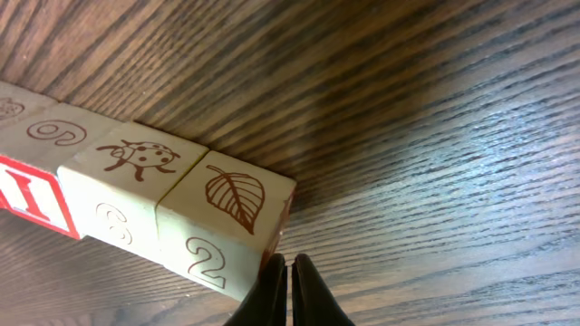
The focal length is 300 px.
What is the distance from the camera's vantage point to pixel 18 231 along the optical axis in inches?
7.18

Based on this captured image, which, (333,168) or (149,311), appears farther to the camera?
(149,311)

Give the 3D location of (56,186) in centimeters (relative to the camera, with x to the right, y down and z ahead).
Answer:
(-6.9, 0.8, 8.7)

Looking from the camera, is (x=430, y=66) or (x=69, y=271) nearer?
(x=430, y=66)

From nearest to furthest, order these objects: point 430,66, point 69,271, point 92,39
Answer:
point 430,66 → point 92,39 → point 69,271

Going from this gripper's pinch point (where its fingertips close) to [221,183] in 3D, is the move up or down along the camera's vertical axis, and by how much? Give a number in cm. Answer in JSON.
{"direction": "up", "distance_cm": 2.8}

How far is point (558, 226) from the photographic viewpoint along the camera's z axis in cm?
7.9

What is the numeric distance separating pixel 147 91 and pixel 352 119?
0.065 meters

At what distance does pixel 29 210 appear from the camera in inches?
3.89

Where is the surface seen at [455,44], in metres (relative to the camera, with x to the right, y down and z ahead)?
(0.036, -0.025, 0.063)

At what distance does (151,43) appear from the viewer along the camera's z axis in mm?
83

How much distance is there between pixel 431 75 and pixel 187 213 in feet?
0.227

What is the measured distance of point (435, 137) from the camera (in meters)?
0.075

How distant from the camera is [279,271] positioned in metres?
0.079

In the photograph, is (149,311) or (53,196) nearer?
(53,196)

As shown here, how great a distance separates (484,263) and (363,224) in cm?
3.9

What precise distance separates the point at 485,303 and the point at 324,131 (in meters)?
0.085

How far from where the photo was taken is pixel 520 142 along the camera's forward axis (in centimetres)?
7.0

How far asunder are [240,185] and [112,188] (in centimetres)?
3.5

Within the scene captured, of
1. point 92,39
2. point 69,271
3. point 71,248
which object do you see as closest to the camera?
point 92,39

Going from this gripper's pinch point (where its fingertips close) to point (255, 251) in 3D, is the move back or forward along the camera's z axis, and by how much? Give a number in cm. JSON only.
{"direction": "back", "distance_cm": 2.1}

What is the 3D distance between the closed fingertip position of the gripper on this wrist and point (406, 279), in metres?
0.046

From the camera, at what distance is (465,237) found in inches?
3.52

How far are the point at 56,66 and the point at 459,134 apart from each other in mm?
126

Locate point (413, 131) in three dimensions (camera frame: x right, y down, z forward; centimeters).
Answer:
(3.3, -0.8, 7.6)

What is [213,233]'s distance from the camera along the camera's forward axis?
0.249 feet

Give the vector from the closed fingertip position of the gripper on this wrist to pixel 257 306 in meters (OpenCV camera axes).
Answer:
(-0.006, -0.005, -0.034)
